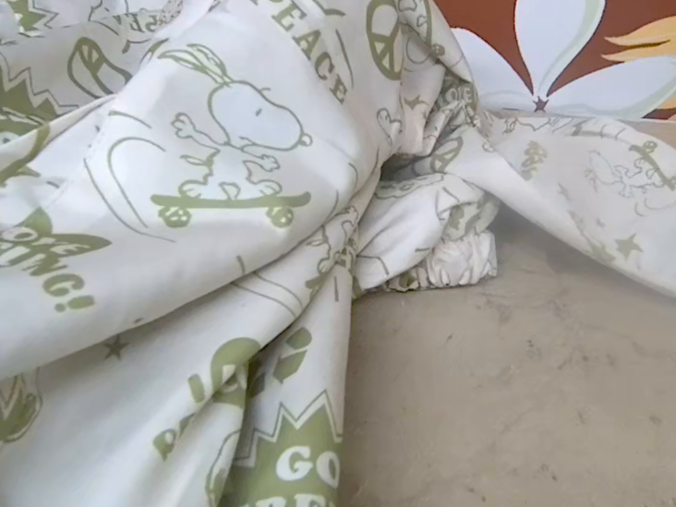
[INFO] the spot at pixel (283, 374) depth: 20.2 centimetres.
[INFO] depth to the spot at pixel (182, 156): 20.4 centimetres.
[INFO] depth to the spot at pixel (293, 31): 22.2 centimetres.
